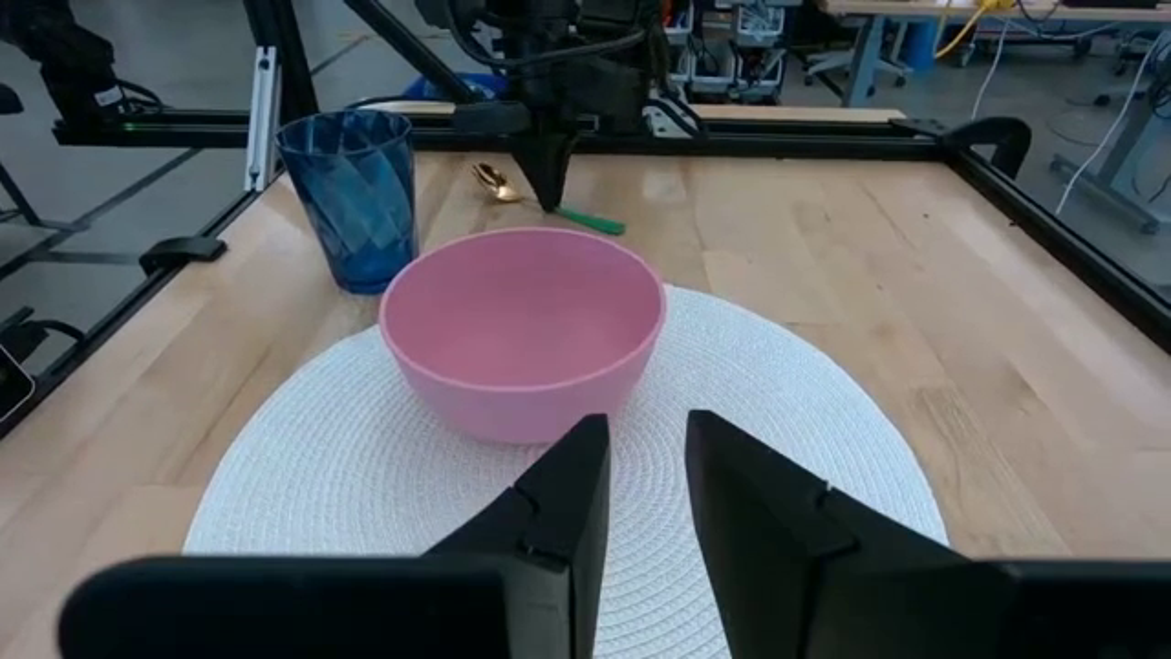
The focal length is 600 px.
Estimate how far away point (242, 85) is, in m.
3.103
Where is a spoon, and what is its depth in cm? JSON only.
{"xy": [494, 182], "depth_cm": 59.7}
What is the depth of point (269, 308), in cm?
42.7
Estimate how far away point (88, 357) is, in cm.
38.3
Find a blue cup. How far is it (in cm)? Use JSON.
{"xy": [359, 194], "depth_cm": 39.7}
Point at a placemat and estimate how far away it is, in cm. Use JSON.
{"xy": [348, 478], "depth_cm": 30.5}
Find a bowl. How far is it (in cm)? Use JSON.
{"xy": [522, 313], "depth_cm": 38.7}
